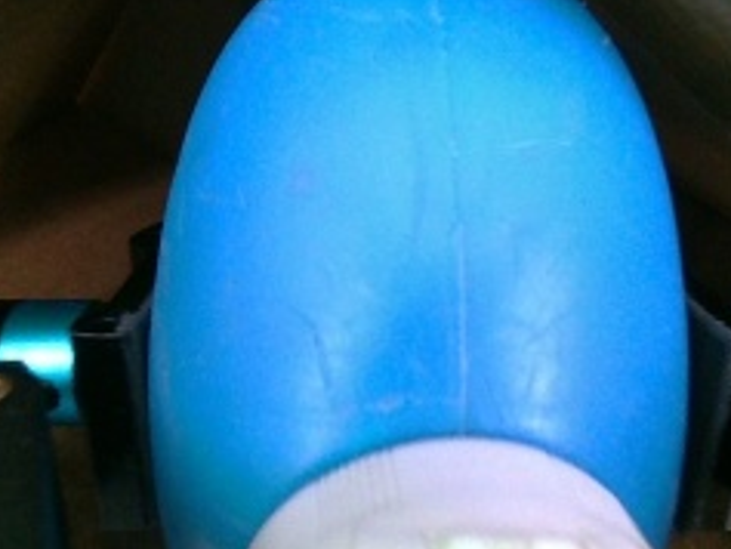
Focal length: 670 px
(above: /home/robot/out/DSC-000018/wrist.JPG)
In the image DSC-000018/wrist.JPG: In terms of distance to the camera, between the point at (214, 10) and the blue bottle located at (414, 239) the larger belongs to the point at (214, 10).
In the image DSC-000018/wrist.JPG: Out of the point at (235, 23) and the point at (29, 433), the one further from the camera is the point at (235, 23).
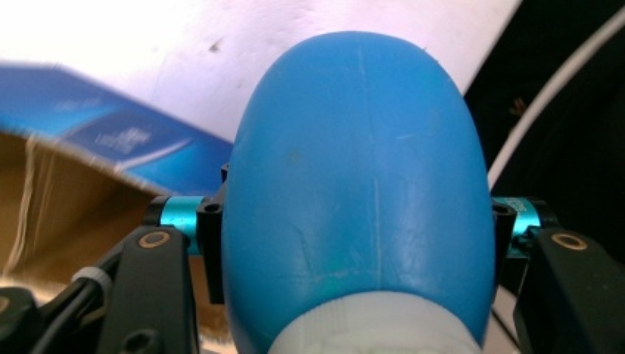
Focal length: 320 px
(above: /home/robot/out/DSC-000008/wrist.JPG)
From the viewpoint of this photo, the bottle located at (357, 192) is 2.5 inches away.
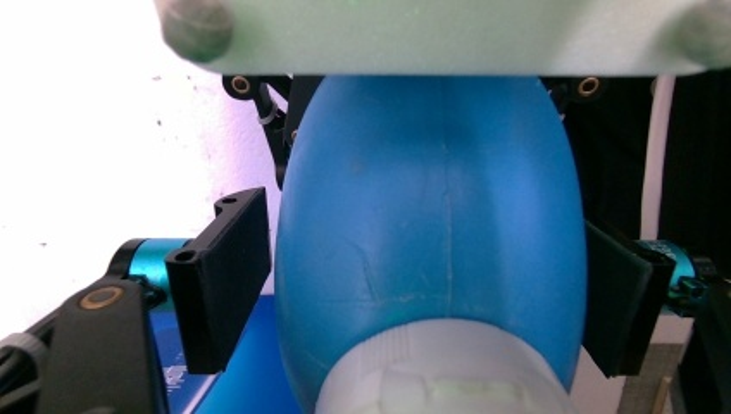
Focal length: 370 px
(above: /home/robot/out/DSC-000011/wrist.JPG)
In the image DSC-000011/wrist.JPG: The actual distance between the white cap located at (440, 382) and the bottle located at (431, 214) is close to 0.9 inches.
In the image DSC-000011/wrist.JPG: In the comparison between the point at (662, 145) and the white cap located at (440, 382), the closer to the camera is the white cap located at (440, 382).
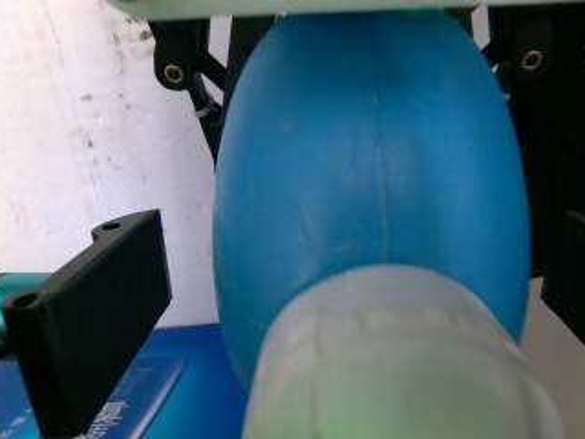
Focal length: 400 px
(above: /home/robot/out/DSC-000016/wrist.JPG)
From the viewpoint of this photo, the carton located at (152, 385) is 9.9 inches away.
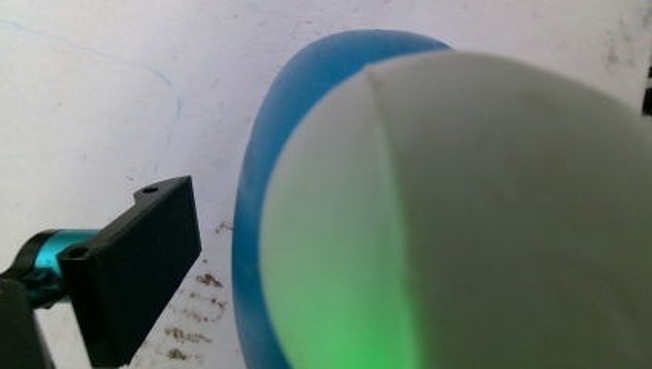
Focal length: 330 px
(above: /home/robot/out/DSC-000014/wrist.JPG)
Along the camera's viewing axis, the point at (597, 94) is 9.2 inches out.
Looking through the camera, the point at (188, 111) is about 8.8 inches away.
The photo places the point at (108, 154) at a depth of 8.5 inches.
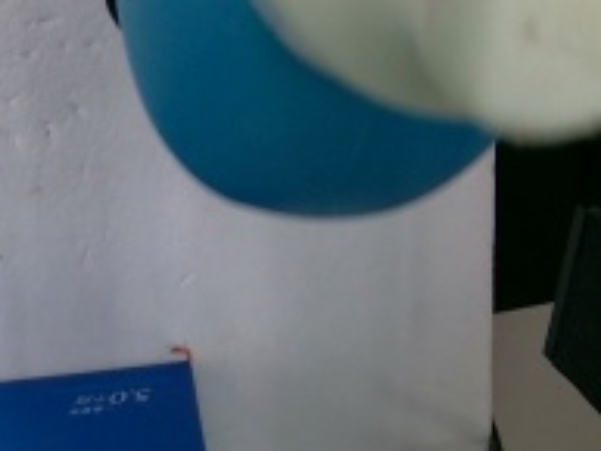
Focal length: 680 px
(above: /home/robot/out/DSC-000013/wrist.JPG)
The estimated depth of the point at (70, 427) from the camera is 9.8 inches.
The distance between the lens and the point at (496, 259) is 15.5 inches.
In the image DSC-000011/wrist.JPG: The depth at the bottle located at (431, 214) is 2.3 inches.
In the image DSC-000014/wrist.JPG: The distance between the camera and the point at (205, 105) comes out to 8.8 inches.
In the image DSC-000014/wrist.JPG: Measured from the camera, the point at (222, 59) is 9.1 inches away.
